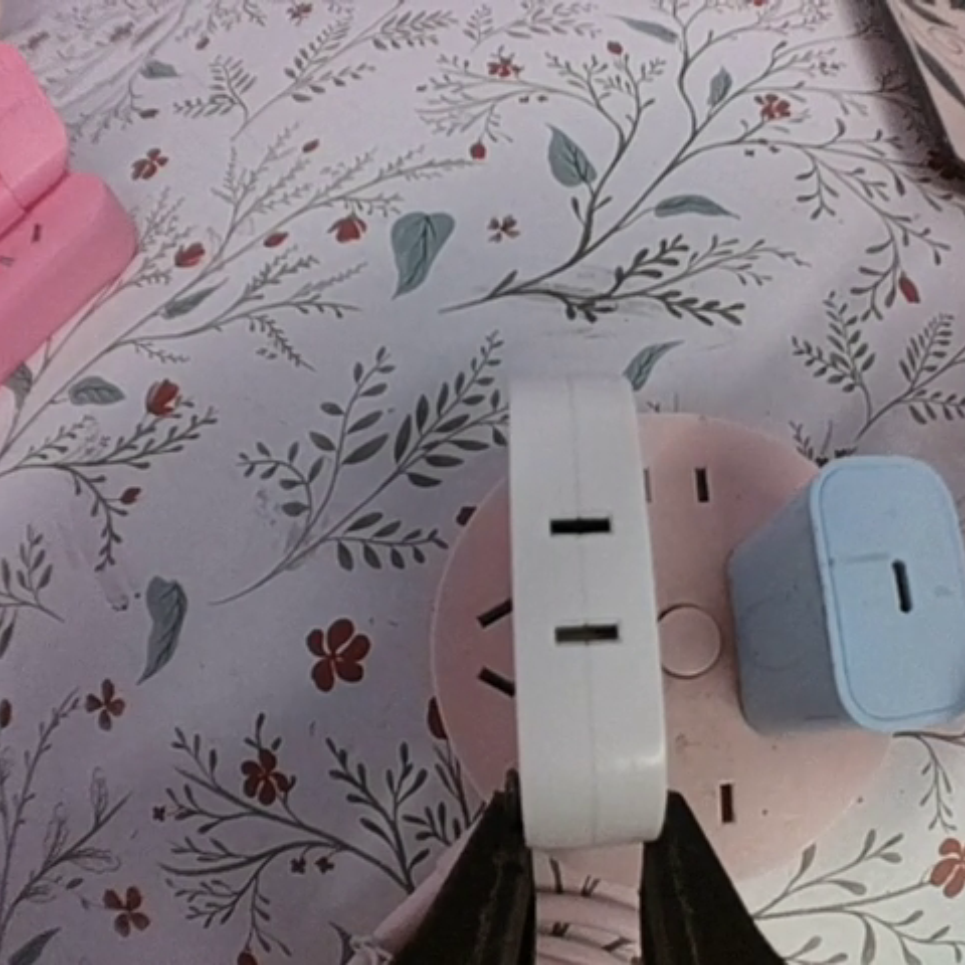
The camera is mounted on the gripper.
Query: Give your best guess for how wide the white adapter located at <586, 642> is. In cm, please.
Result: 1.6
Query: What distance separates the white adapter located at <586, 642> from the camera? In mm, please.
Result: 74
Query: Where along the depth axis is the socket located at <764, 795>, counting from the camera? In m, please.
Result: 0.120
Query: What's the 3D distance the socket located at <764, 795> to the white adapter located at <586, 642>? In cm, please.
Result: 7.2
